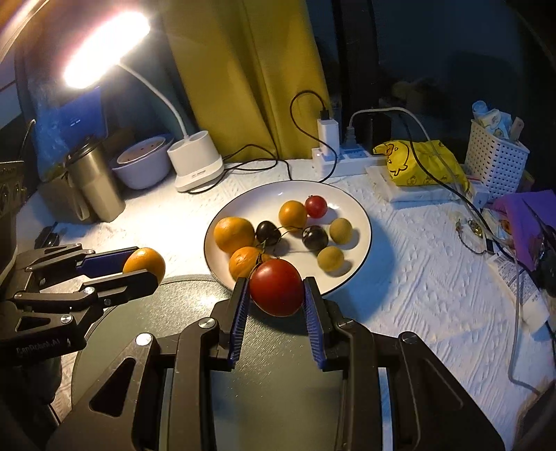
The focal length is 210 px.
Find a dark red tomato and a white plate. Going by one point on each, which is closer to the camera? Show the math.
Dark red tomato: at (277, 290), depth ≈ 10.8 cm
White plate: at (259, 204), depth ≈ 28.2 cm
Compare the depths: 10.8 < 28.2
Answer: dark red tomato
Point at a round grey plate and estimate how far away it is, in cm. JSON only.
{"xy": [277, 401], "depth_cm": 12.1}
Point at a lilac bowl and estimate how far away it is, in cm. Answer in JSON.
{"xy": [145, 171], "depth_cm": 36.0}
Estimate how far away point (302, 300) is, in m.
0.11
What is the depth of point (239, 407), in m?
0.12
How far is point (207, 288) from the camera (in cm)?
21.0
